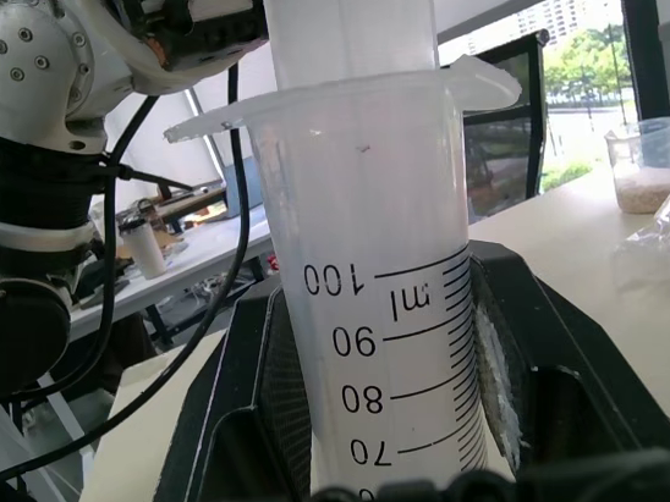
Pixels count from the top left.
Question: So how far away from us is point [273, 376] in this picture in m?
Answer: around 0.068 m

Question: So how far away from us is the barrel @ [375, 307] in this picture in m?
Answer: around 0.071 m

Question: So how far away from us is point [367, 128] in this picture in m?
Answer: around 0.067 m

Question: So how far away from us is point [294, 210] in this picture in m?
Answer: around 0.072 m

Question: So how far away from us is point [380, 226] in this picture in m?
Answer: around 0.069 m

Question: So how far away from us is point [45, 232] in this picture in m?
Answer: around 0.232 m

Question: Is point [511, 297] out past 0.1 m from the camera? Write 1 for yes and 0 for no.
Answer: 0

